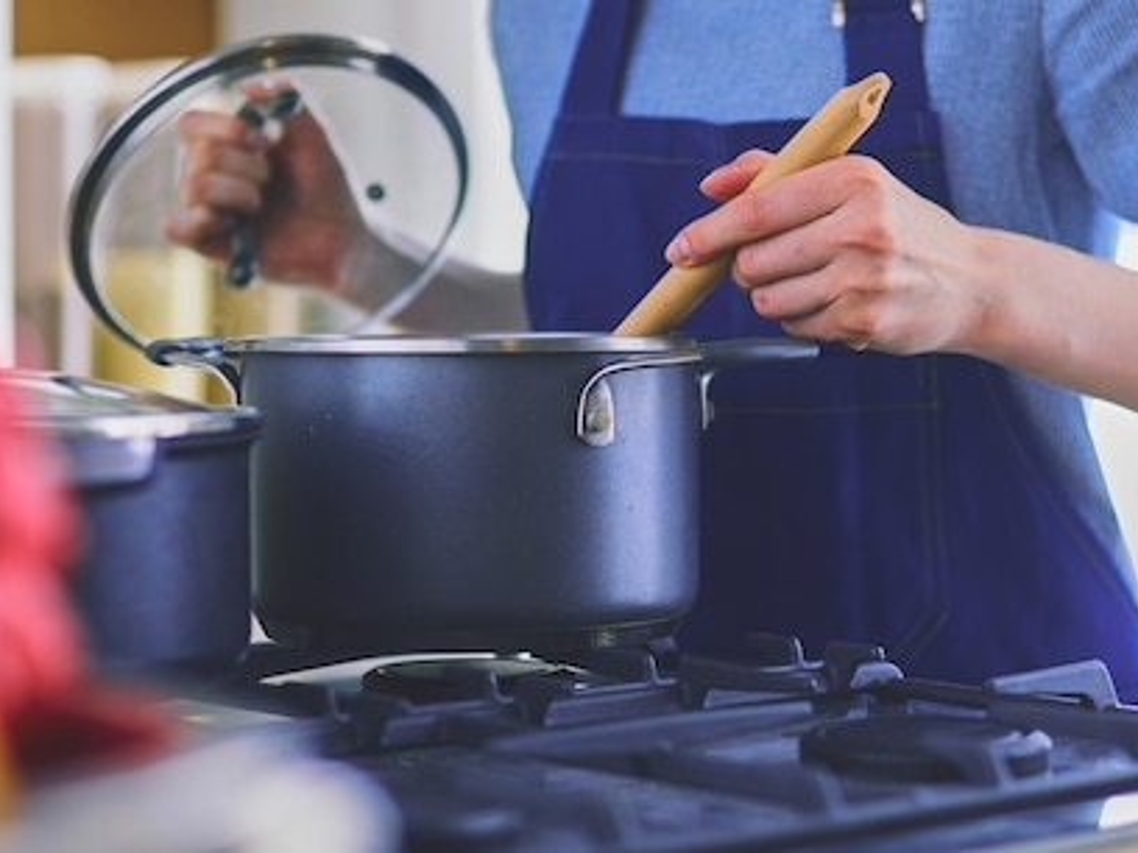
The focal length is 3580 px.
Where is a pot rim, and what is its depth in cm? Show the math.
Location: (464, 344)
Edges: (224, 344), (698, 344)
Size in pixels = 698 - 224 = 474 px
Real size ≈ 20.3 cm
Distance from the camera = focal length × real size / size in pixels = 3580 × 20.3 / 474 = 153.3 cm
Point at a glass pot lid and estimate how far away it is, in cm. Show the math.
Location: (363, 137)
Edges: (71, 266), (456, 115)
Size in pixels = √((456 - 71)² + (266 - 115)²) = 414 px
Real size ≈ 22.1 cm
Distance from the camera = focal length × real size / size in pixels = 3580 × 22.1 / 414 = 191.1 cm
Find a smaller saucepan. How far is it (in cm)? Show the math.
Location: (152, 519)
Edges: (107, 383), (199, 667)
Size in pixels = √((199 - 107)² + (667 - 383)²) = 299 px
Real size ≈ 11.4 cm
Distance from the camera = focal length × real size / size in pixels = 3580 × 11.4 / 299 = 136.5 cm
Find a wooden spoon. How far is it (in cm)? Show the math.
Location: (785, 163)
Edges: (637, 333), (882, 73)
Size in pixels = √((882 - 637)² + (333 - 73)²) = 357 px
Real size ≈ 16.7 cm
Distance from the camera = focal length × real size / size in pixels = 3580 × 16.7 / 357 = 167.5 cm
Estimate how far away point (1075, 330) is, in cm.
174.2
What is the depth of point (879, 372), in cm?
191.1
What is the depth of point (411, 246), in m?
2.022
